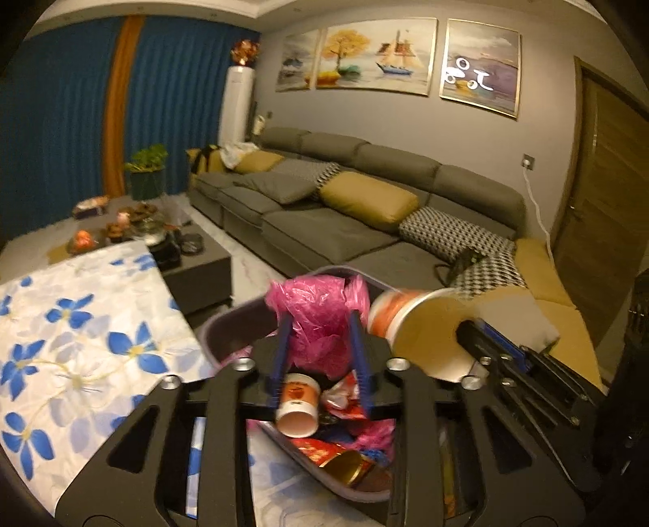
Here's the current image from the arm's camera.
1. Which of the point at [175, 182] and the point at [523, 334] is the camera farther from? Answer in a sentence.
The point at [175, 182] is further.
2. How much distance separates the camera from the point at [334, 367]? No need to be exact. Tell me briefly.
0.12 m.
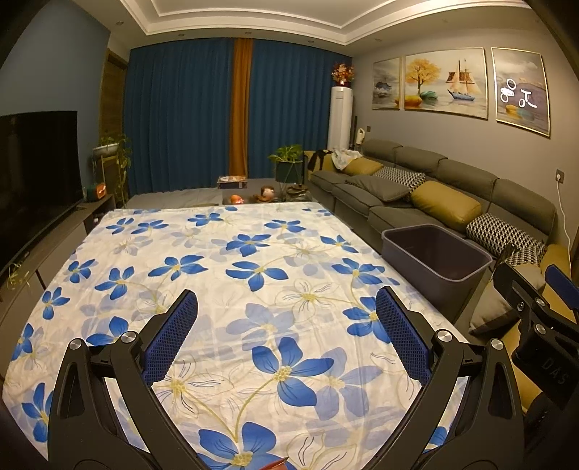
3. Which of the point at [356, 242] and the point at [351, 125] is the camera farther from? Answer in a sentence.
The point at [351, 125] is further.
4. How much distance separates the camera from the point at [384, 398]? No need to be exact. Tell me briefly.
0.18 m.
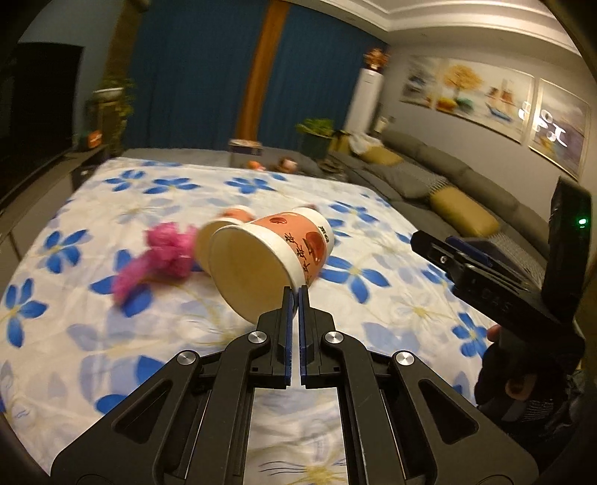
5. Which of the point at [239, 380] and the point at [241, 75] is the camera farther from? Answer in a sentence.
The point at [241, 75] is further.
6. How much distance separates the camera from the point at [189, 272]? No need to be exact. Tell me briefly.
0.23 m.
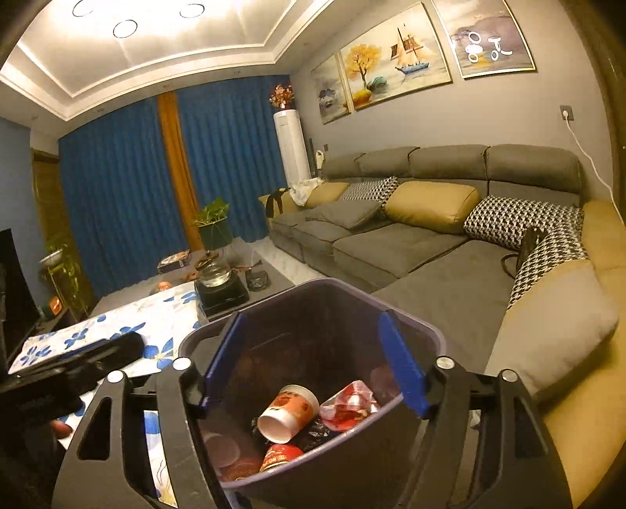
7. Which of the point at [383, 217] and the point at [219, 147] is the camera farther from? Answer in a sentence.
The point at [219, 147] is further.
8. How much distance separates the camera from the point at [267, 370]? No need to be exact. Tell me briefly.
0.33 m.
